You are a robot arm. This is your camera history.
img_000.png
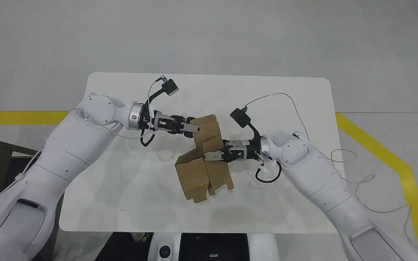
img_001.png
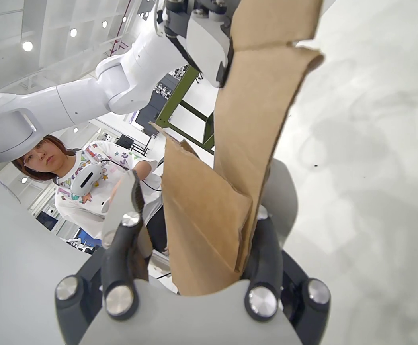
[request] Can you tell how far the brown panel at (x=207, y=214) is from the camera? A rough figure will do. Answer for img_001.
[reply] 4 inches
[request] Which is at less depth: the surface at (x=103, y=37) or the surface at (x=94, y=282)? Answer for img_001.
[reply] the surface at (x=94, y=282)
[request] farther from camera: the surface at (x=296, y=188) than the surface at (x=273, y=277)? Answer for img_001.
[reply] yes
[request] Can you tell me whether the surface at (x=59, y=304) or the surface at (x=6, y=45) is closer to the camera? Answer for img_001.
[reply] the surface at (x=59, y=304)
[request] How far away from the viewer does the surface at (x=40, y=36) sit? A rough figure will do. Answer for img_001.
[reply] 136 inches
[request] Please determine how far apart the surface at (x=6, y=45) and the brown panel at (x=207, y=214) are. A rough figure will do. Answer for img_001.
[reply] 216 inches
